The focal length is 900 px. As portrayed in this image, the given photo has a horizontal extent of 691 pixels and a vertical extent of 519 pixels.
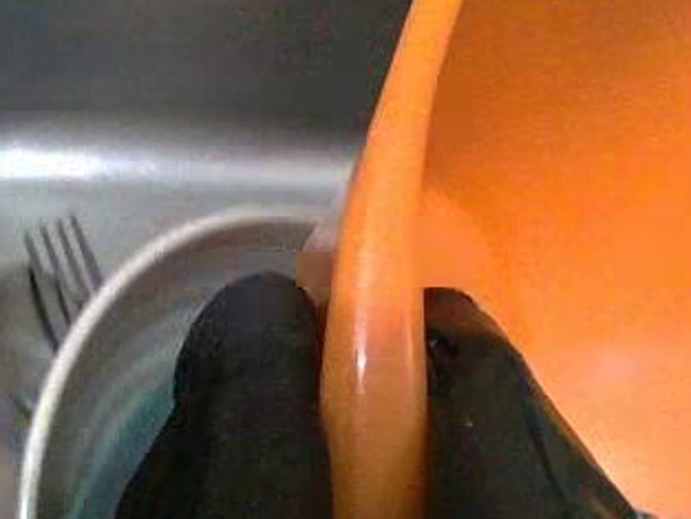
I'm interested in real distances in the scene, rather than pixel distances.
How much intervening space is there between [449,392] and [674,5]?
0.370ft

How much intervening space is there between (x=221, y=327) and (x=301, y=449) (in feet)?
0.050

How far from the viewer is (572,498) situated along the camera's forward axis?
0.065m

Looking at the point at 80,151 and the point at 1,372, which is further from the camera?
the point at 80,151

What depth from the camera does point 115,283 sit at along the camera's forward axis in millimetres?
219

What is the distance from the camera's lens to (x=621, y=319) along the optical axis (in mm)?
187

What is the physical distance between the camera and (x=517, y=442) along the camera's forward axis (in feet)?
0.221

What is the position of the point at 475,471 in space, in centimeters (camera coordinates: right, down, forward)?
(0.9, 1.5, 6.6)

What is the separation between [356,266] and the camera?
0.075m

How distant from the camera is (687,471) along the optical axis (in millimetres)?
193

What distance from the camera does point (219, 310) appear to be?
0.259 ft

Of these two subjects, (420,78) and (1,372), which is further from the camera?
(1,372)

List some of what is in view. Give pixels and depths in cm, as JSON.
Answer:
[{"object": "fork", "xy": [62, 266], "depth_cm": 28.9}, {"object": "round white-rimmed dish", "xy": [98, 365], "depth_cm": 20.7}]

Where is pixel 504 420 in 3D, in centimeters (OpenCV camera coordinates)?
(1.2, 1.2, 6.9)

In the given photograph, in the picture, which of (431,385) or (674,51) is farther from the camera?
(674,51)

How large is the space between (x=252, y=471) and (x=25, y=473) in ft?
0.478

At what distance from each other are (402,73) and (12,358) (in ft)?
0.698

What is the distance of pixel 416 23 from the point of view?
0.084 metres
